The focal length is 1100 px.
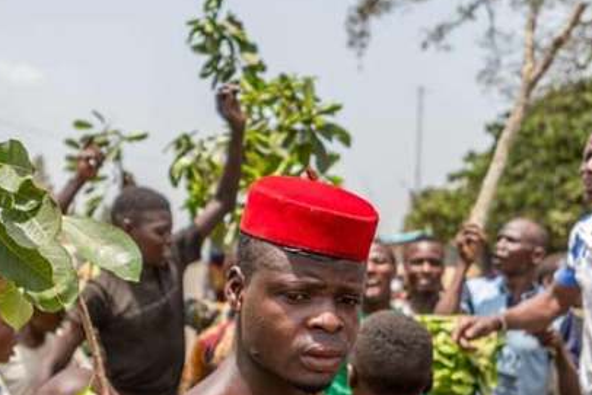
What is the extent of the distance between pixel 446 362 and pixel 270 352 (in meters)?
2.78

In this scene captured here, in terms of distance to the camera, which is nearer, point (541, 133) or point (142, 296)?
point (142, 296)

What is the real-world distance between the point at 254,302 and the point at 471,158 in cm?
3322

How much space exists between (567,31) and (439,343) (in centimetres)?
700

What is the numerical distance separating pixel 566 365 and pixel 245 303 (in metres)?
4.04

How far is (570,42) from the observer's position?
12.4 metres

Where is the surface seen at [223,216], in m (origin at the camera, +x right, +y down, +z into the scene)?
(-0.37, 0.10, 5.69)

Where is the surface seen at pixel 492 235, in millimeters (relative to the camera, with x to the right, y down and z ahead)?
(5289, 1026, 29951)

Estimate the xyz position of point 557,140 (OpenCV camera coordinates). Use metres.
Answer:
(6.98, -1.51, 29.71)

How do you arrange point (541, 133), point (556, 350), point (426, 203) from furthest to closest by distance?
point (426, 203), point (541, 133), point (556, 350)

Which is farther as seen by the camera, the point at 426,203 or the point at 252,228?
the point at 426,203

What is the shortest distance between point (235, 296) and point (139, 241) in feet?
10.3

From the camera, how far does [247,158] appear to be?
555 centimetres

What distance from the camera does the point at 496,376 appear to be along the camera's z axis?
201 inches

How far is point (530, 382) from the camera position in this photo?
228 inches

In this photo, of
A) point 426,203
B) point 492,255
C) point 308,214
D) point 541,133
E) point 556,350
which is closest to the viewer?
point 308,214

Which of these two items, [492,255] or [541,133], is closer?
[492,255]

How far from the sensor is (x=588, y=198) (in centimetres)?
481

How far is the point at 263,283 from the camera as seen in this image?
232 centimetres

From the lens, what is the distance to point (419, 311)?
631cm

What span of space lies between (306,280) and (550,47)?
9.66 metres

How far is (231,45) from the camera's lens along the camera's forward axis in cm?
539

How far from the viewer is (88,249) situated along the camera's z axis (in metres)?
2.31
